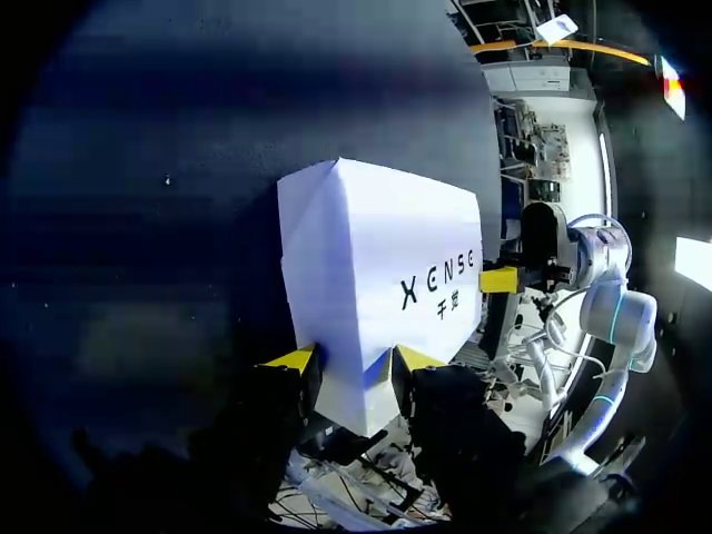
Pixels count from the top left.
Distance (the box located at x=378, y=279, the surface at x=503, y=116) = 482.9cm
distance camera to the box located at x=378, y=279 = 10.4cm
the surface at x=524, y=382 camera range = 122.4cm
